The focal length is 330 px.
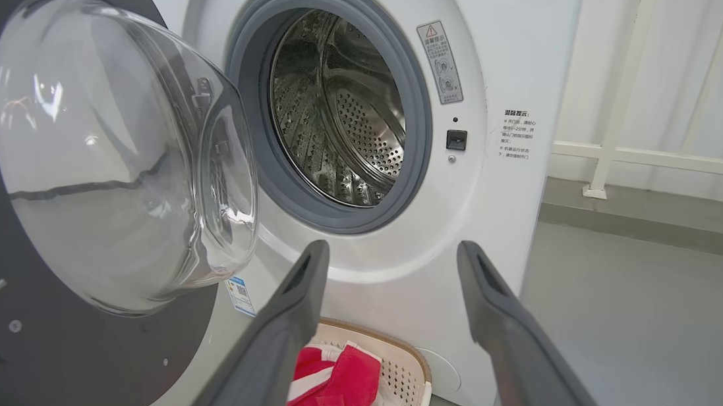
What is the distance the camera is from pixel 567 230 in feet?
3.207

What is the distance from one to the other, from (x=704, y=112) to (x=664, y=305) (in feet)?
1.948

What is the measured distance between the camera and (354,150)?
2.605ft

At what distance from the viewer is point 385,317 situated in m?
0.508

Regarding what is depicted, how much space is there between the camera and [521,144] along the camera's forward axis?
306 mm

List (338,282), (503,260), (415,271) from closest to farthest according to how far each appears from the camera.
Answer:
(503,260)
(415,271)
(338,282)

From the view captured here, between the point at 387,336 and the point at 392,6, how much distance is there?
45.7 cm

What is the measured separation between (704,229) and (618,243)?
22.0 cm

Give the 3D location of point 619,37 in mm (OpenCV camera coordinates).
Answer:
(728, -470, 840)

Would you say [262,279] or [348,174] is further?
[348,174]

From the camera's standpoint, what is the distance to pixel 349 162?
794 mm

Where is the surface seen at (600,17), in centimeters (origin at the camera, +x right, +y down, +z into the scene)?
(67.5, -52.6, 84.4)

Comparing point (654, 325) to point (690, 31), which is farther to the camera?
point (690, 31)

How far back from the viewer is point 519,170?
12.48 inches

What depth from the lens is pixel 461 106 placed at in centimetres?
33.7

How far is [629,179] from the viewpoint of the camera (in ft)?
3.359

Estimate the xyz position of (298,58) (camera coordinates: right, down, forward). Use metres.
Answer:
(-0.124, -0.281, 0.629)

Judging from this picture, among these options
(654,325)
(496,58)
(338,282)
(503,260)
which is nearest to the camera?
(496,58)

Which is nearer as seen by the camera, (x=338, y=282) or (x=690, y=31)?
(x=338, y=282)

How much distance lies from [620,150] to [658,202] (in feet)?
0.741

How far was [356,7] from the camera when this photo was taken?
346 millimetres

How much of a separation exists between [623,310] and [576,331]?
0.145m

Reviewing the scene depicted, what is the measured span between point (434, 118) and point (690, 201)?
1.130 m
